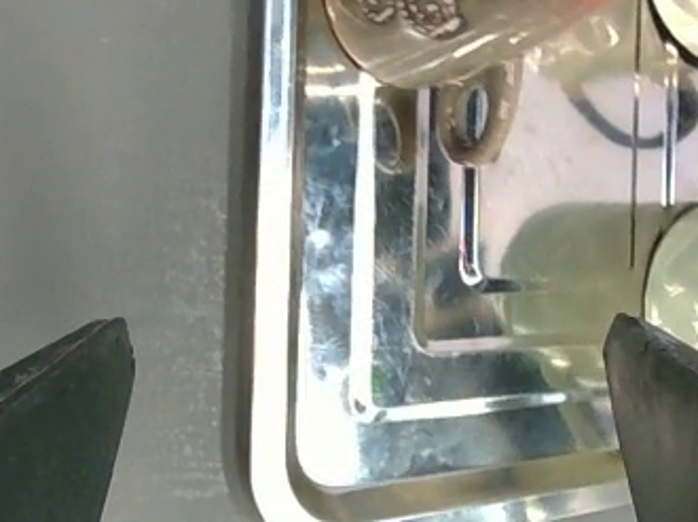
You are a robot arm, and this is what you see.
is the camera less than 100 millimetres away from point (254, 387) no
how far is it point (254, 387) to point (138, 282) roughly 47 millimetres
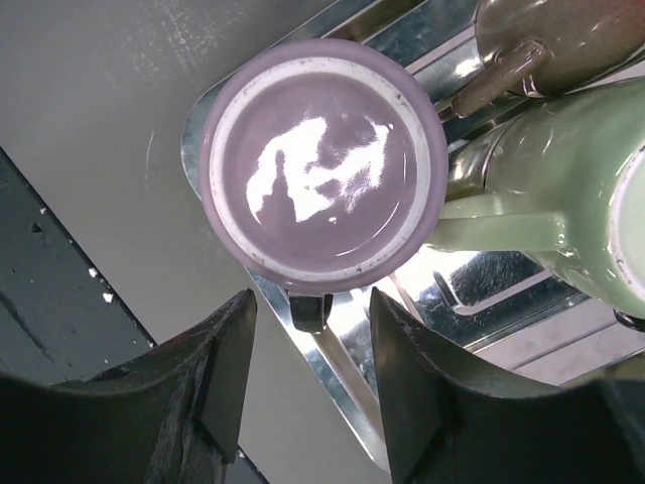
is the camera less than 200 millimetres away from point (585, 187) yes
how far is it point (119, 243) to point (186, 156) roughly 70 millimetres
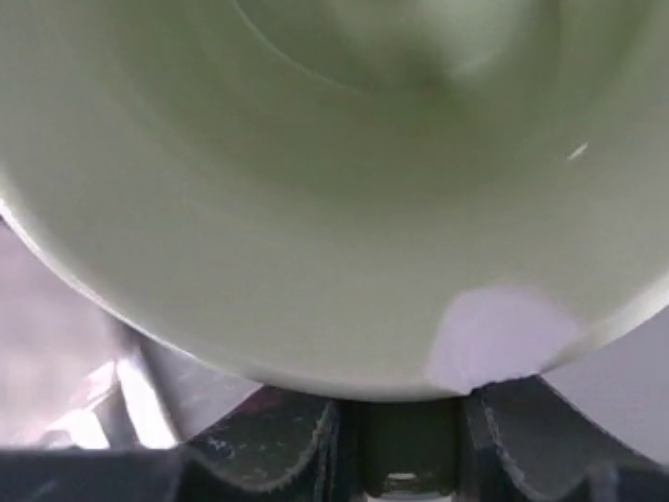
is the camera less than 150 millimetres away from point (65, 72) yes
how far is it point (74, 110) to point (63, 76) roughly 5 millimetres
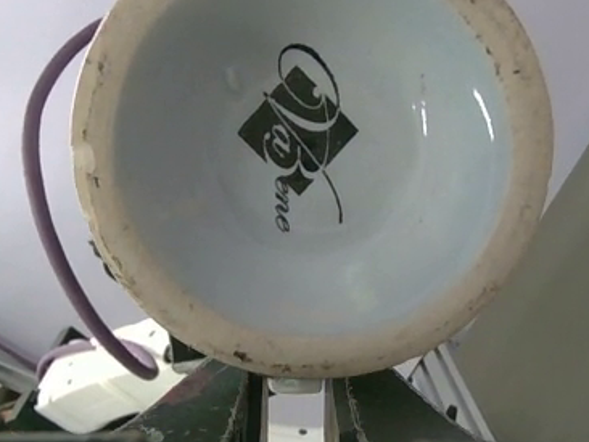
is the camera less than 1900 millimetres away from point (39, 246) yes
how far is it point (290, 229) to point (185, 139) roughly 20 millimetres
